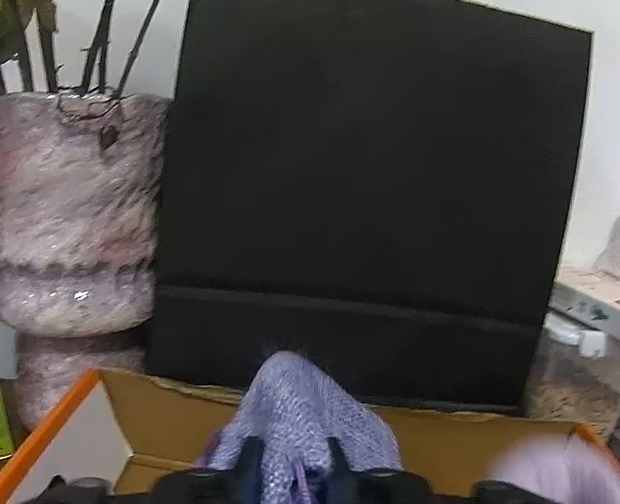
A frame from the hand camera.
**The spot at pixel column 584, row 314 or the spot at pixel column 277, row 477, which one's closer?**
spot at pixel column 277, row 477

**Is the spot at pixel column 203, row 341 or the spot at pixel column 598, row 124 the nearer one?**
spot at pixel column 203, row 341

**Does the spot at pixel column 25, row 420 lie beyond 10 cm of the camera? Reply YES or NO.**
YES

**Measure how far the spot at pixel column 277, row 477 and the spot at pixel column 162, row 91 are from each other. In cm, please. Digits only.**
34.1

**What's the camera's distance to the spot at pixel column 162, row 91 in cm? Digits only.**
38.3

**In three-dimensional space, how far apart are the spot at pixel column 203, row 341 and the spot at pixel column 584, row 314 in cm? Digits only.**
26.7

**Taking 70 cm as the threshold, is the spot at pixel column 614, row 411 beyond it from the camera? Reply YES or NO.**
NO

